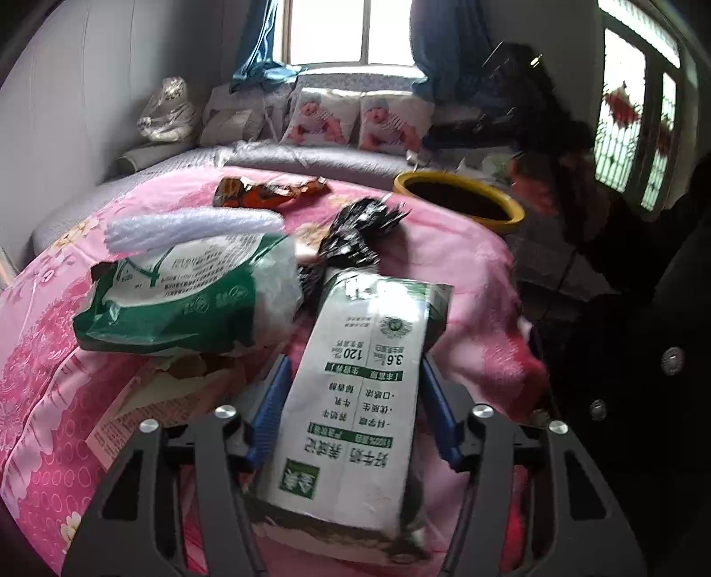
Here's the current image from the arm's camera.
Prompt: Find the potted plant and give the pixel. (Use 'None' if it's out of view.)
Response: None

Prompt: From where this photo was taken, how far away is the point at [132, 326] (cm)? Number only.
Response: 10.6

Prompt: Please tell me the depth of the point at [322, 183] as seen from the camera. Answer in cm. Number only.
Response: 34.2

Prompt: Do you have the white-and-green milk carton in sight?
Response: yes

